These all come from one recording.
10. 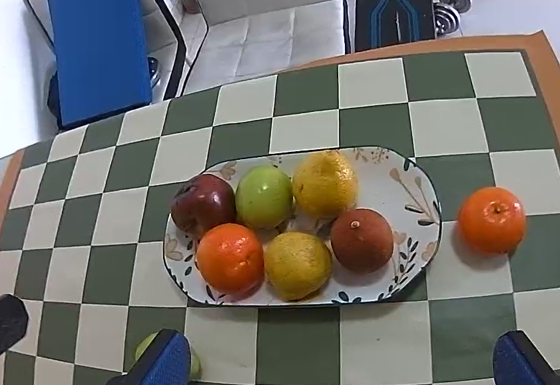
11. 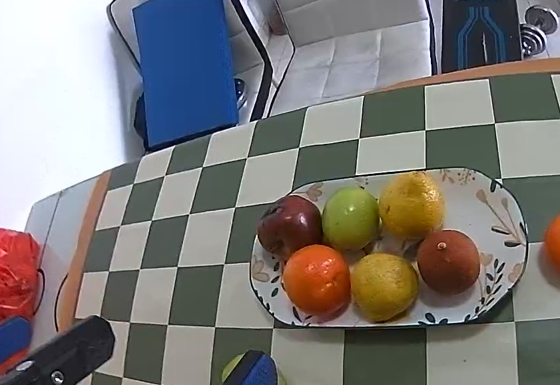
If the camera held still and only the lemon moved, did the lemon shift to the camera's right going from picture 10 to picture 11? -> yes
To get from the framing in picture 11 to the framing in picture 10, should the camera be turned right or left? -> right
